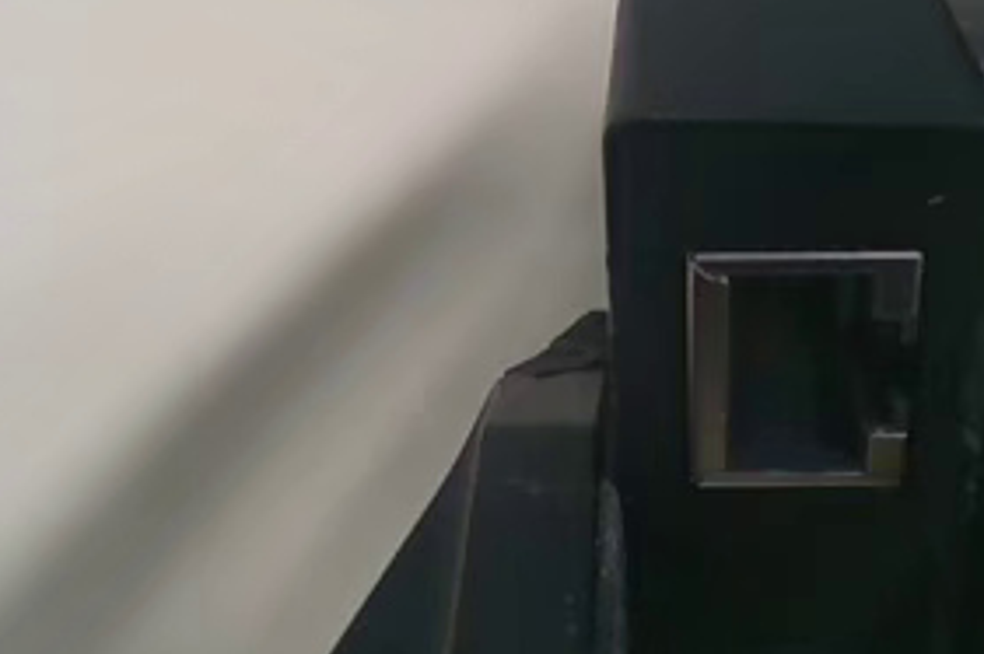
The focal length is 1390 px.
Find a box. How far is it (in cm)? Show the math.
Position in the image: (796, 313)
Edges: (614, 393), (978, 393)
Span in pixels = 978 - 614 = 364 px
Actual span ~ 1.9 cm
Distance = focal length * actual span / span in pixels = 1390 * 1.9 / 364 = 7.3 cm
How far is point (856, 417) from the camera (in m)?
0.07
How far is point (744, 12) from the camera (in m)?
0.08
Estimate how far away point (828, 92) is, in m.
0.07
